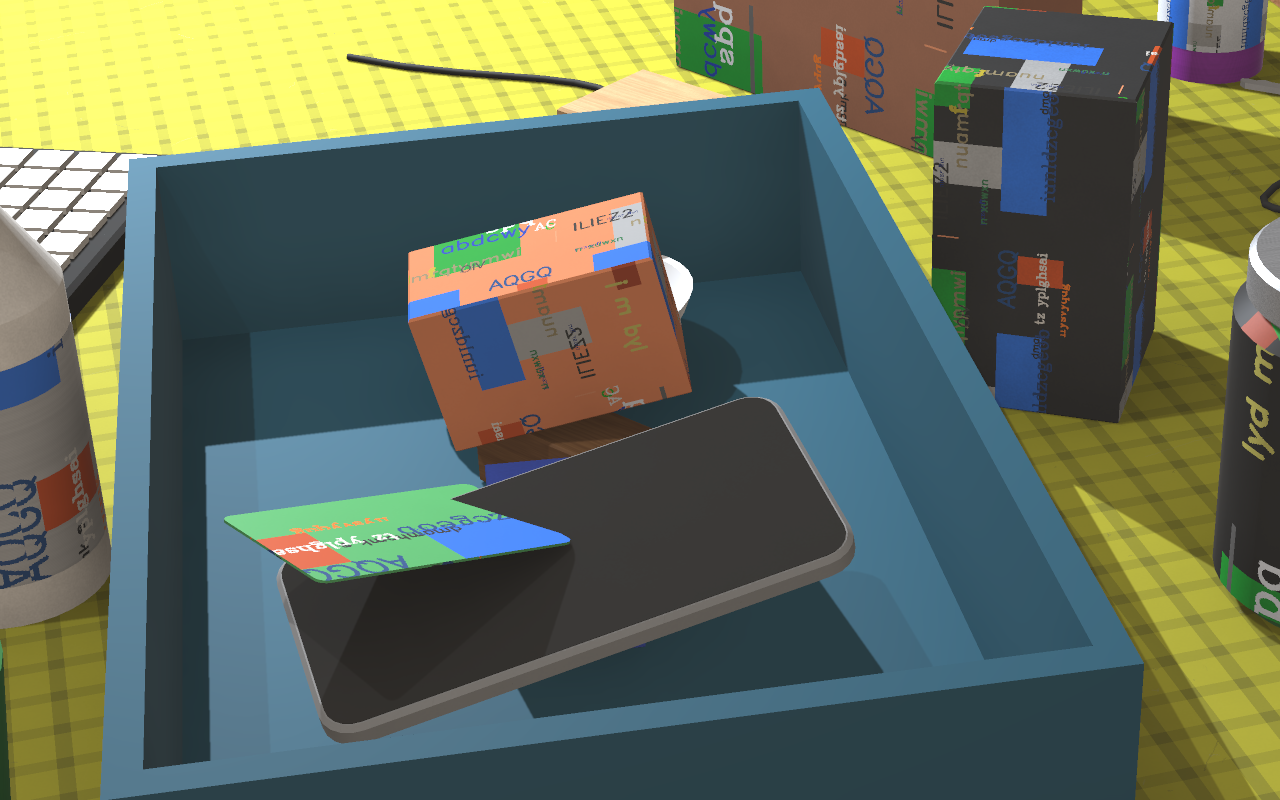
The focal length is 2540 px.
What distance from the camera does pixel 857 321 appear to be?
894 mm

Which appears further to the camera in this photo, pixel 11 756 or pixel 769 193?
pixel 769 193

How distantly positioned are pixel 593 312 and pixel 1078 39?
0.663 feet

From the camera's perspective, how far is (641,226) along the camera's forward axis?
0.81 metres

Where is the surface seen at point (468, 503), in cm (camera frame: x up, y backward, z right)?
(-3.1, -75.5, -5.1)

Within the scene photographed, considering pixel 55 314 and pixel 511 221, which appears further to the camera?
pixel 511 221

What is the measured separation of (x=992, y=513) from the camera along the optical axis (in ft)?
2.41

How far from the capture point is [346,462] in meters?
0.88

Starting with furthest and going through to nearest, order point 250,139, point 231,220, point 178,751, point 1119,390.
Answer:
point 250,139
point 231,220
point 1119,390
point 178,751

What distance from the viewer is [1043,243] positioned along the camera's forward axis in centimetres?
86.2

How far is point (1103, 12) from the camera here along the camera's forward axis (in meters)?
1.22

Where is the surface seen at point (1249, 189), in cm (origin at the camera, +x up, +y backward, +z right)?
(8.7, -104.4, 25.1)

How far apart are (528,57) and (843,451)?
395 mm

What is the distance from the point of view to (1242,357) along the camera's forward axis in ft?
2.45

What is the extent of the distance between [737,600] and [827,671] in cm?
6.3

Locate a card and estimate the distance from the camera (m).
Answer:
[389,534], 0.722 m

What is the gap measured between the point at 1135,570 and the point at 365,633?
9.89 inches

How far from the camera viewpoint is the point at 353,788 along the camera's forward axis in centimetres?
62.0
